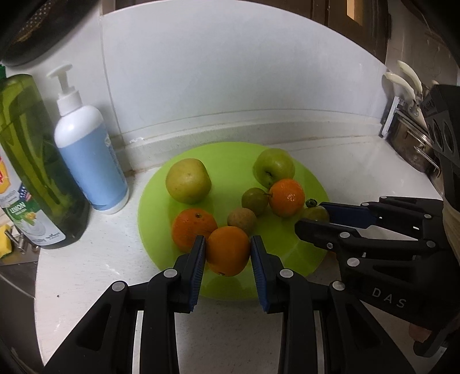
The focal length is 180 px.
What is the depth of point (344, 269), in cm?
6.8
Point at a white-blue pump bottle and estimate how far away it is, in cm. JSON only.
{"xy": [82, 139], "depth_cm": 11.6}
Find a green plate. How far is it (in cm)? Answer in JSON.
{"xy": [229, 162], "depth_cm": 24.7}
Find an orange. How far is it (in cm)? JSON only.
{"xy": [227, 246], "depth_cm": 10.8}
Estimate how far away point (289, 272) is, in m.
0.077
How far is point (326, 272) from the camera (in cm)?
14.8
